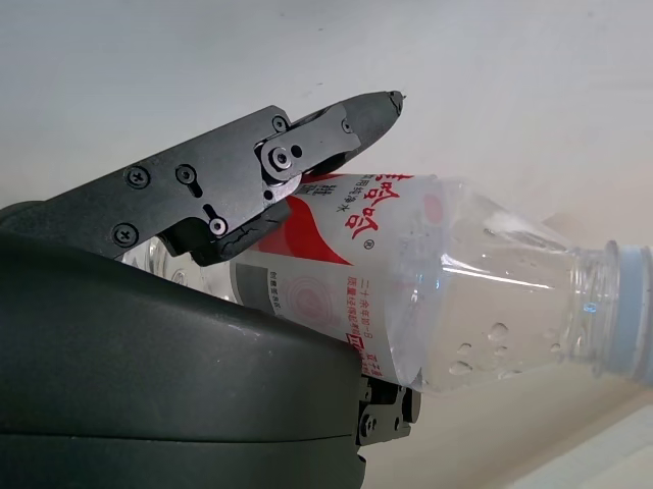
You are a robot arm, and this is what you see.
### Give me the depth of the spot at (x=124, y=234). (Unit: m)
Around 0.071 m

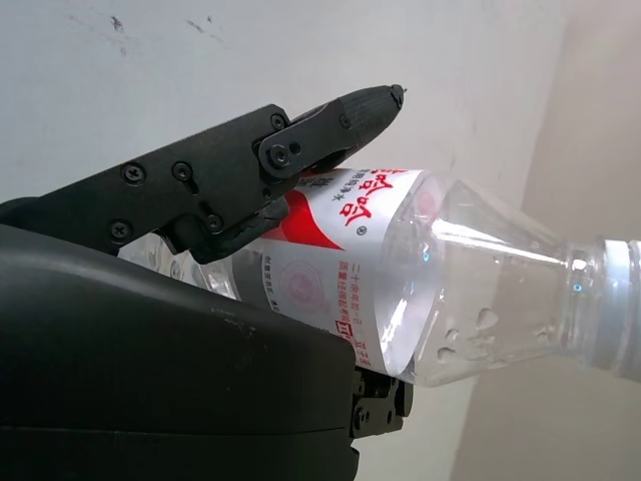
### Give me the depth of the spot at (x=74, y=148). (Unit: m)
Around 0.149 m

